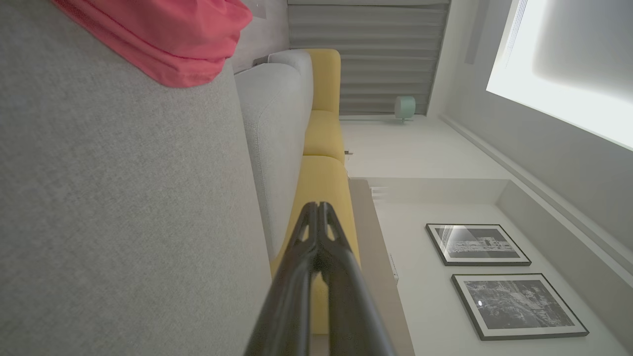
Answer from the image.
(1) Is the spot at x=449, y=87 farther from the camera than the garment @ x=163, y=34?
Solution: Yes
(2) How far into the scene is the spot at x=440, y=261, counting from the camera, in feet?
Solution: 5.8 feet
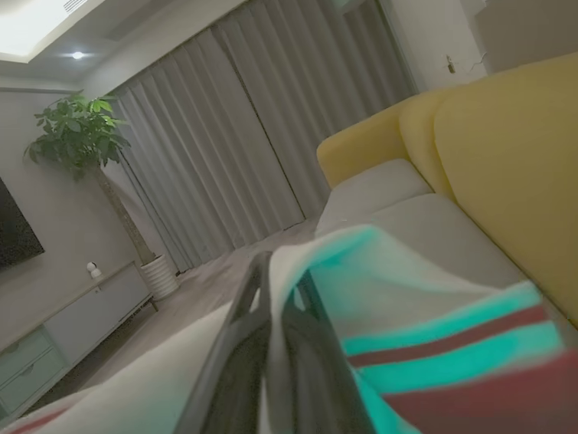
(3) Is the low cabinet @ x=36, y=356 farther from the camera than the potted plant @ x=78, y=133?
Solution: No
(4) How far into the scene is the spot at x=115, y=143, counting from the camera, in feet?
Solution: 11.1 feet
